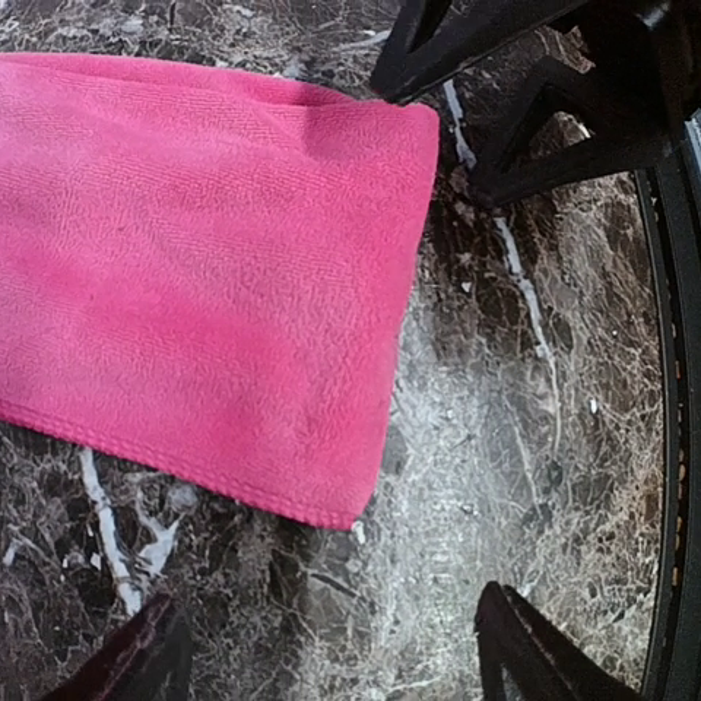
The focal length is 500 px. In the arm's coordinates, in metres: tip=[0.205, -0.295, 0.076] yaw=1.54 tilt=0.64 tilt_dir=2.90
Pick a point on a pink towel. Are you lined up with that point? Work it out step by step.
Pink towel: pixel (146, 262)
Spot straight below the gripper: (304, 557)
Error right in the image ≈ -0.052 m
Error up in the image ≈ 0.096 m
Image right, in the arm's axes = (cos(yaw), sin(yaw)) = (cos(1.54), sin(1.54)) = (0.031, 1.000)
Image up, in the arm's axes = (-sin(yaw), cos(yaw)) = (-1.000, 0.031)
Move = error right × image right + error up × image up = -0.052 × (0.031, 1.000) + 0.096 × (-1.000, 0.031) = (-0.098, -0.049) m
Target = tip + move = (0.205, -0.295) + (-0.098, -0.049) = (0.107, -0.344) m
Length of the move = √((-0.098)² + (-0.049)²) = 0.110 m
Lined up (within 0.02 m)? 0.110 ≥ 0.02, so no
